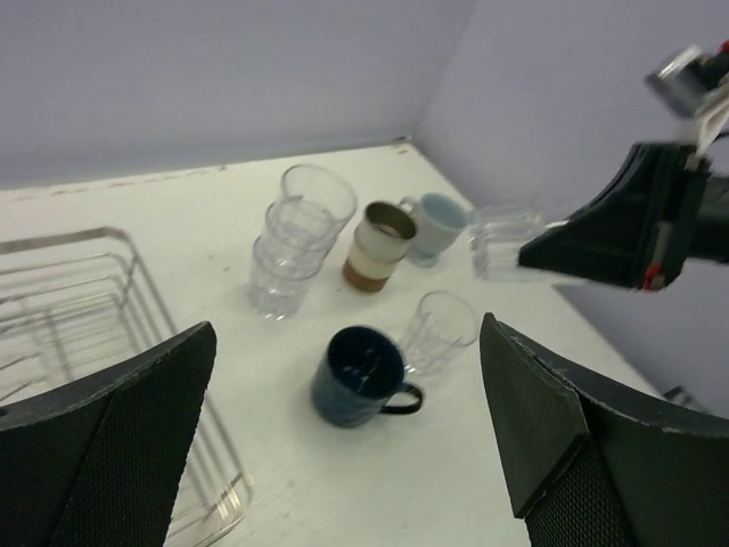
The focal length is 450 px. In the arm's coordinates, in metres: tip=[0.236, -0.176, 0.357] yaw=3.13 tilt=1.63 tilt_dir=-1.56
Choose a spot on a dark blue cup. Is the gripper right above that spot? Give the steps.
Dark blue cup: at (360, 373)
Spot straight below the gripper: below the image
Error right in the image: about 0.109 m
Error up in the image: about 0.213 m
Image right, in the arm's axes = (cos(yaw), sin(yaw)) = (cos(3.13), sin(3.13)) = (-1.000, 0.012)
Image up, in the arm's axes = (-sin(yaw), cos(yaw)) = (-0.012, -1.000)
Move = error right * image right + error up * image up = 0.109 * (-1.000, 0.012) + 0.213 * (-0.012, -1.000) = (-0.112, -0.212) m
Target = tip + move = (0.236, -0.176) + (-0.112, -0.212) = (0.124, -0.388) m
Length of the move = sqrt((-0.112)^2 + (-0.212)^2) = 0.240 m
Lined up (within 0.02 m)? 0.240 >= 0.02, so no
